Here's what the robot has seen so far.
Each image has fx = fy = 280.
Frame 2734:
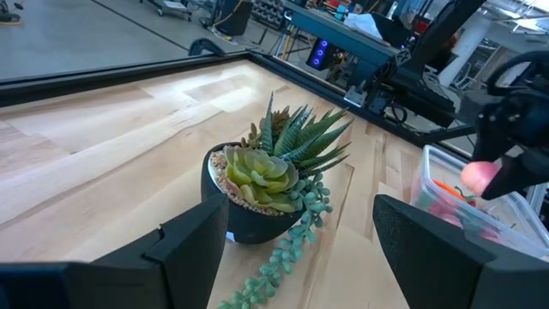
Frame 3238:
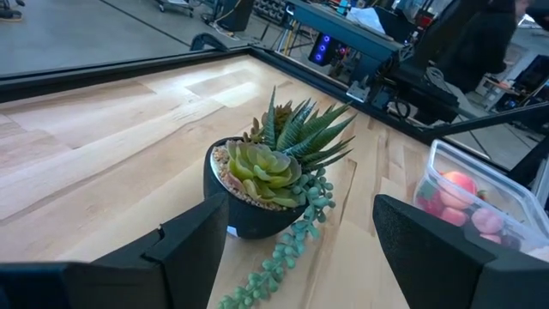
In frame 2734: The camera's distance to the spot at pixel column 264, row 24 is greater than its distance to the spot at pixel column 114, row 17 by 101cm.
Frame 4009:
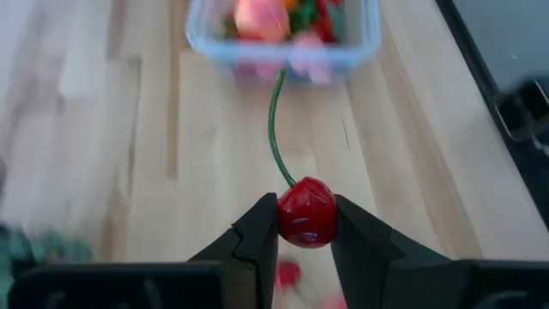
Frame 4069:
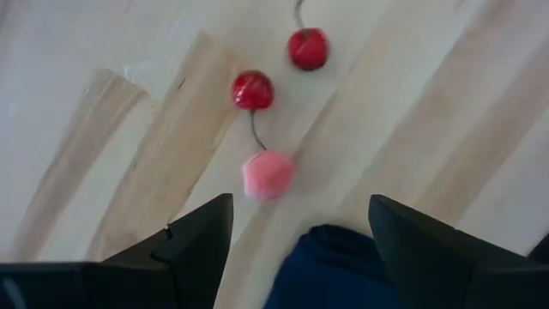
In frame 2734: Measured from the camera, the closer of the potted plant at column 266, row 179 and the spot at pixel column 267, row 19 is the potted plant at column 266, row 179.
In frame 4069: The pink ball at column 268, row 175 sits 20cm from the camera.
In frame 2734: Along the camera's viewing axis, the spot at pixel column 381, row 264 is 29cm out.
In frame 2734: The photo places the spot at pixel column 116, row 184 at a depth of 26cm.
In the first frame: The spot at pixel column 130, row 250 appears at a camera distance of 6cm.
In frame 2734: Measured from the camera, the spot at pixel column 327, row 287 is 25cm away.
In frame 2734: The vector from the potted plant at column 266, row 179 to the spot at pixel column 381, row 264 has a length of 17cm.
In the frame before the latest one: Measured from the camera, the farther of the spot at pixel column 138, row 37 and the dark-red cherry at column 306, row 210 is the spot at pixel column 138, row 37.
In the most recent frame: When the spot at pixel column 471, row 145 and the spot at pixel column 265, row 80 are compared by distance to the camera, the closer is the spot at pixel column 265, row 80.
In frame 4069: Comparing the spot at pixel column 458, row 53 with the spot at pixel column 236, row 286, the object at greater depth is the spot at pixel column 236, row 286.
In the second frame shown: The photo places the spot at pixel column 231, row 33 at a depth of 347cm.
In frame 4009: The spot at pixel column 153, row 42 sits 38cm from the camera.
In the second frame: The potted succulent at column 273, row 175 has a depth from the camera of 22cm.
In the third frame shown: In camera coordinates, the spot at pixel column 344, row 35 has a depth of 34cm.
